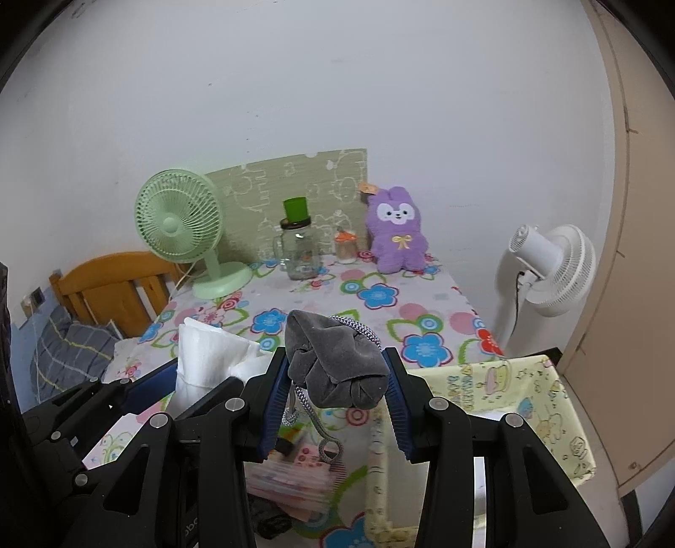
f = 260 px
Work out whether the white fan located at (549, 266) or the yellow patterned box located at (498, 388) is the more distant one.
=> white fan
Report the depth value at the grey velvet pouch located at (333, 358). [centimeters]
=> 9.7
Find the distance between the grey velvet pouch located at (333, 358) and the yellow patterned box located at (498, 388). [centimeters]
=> 23.0
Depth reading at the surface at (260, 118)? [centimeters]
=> 53.2
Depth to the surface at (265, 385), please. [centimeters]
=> 8.8
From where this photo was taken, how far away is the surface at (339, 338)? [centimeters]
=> 10.5
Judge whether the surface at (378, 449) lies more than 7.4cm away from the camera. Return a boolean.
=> True
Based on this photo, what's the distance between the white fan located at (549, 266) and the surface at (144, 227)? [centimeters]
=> 100.2
